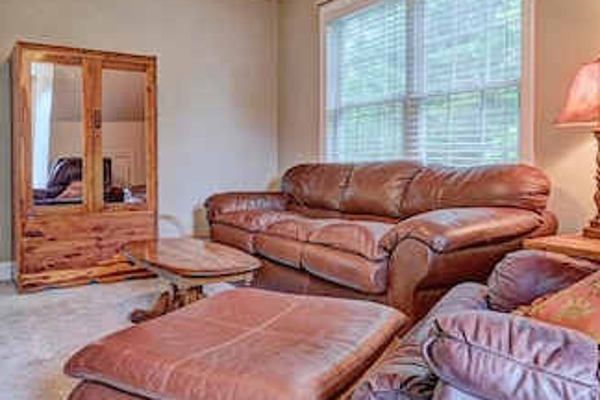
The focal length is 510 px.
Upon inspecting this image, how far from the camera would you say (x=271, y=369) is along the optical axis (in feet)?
3.84

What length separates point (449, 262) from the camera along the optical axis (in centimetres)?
225

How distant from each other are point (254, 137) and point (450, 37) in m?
2.30

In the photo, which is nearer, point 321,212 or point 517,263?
point 517,263

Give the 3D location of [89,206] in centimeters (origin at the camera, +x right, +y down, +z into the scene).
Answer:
(-151, 3, 371)

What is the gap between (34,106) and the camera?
3532 millimetres

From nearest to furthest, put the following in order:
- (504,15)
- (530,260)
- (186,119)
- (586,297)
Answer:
(586,297) → (530,260) → (504,15) → (186,119)

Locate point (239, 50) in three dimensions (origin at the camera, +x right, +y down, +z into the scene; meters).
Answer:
(-0.58, -1.45, 4.84)

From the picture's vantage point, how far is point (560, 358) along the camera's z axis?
786mm

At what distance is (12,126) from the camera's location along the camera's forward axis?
12.7 feet

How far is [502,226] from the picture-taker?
235 centimetres

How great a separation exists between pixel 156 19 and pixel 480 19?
2.78 m

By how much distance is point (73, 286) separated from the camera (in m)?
3.66

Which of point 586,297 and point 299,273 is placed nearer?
point 586,297

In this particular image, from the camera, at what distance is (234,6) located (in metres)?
4.77

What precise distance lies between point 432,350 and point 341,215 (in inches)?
110

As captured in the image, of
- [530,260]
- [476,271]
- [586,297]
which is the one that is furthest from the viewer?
[476,271]

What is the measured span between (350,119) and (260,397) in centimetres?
334

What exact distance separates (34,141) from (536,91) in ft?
10.6

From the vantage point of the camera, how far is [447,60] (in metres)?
3.28

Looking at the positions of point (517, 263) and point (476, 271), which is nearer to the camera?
point (517, 263)

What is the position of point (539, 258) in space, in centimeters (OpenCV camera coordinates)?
(74, 18, 158)

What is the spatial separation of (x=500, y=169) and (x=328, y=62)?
2117 millimetres
